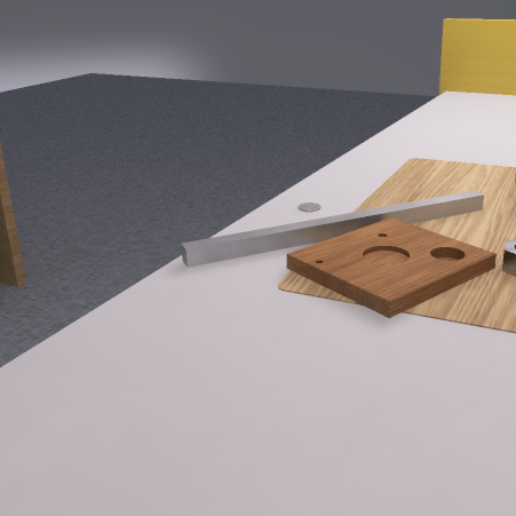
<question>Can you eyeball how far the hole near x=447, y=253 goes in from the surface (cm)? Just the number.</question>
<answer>0.9</answer>
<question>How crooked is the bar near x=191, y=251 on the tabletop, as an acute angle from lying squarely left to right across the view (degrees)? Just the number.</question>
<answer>22</answer>
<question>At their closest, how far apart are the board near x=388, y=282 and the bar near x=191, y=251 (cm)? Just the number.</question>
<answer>0.5</answer>
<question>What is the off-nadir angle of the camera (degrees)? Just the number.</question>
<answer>66</answer>
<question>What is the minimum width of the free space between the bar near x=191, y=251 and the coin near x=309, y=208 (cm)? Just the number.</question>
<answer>5.5</answer>
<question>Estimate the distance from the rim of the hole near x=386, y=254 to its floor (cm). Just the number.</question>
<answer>0.4</answer>
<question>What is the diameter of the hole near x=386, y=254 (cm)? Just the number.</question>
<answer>3.4</answer>
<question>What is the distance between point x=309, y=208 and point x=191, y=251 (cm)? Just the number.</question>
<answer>15.1</answer>
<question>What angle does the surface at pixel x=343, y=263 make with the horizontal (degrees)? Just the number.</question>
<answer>0</answer>
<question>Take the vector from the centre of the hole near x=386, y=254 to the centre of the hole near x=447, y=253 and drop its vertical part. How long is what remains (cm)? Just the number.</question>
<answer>4.4</answer>
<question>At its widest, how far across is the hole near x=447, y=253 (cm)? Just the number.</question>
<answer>2.5</answer>
